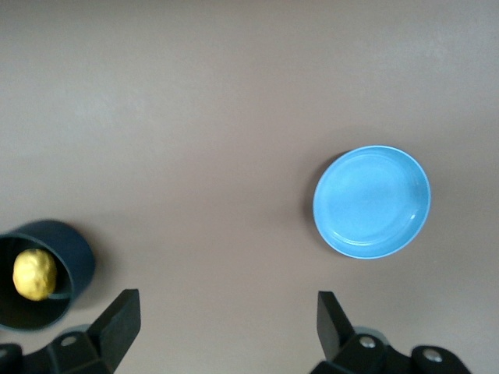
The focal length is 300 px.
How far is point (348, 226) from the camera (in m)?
0.531
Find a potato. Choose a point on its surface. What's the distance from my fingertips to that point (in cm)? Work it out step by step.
Where the fingertips would meet: at (231, 298), depth ~ 16.4 cm
Potato: at (35, 274), depth ~ 49.1 cm
Ahead = object depth - fingertip depth = 49.1 - 16.4 = 32.7 cm
Right of the fingertips ~ -34.4 cm
Down from the fingertips ~ 8.2 cm
Total distance = sqrt(ahead**2 + right**2 + down**2) = sqrt(32.7**2 + (-34.4)**2 + 8.2**2) = 48.2 cm
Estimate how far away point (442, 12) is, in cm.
46.3
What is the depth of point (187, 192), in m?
0.523
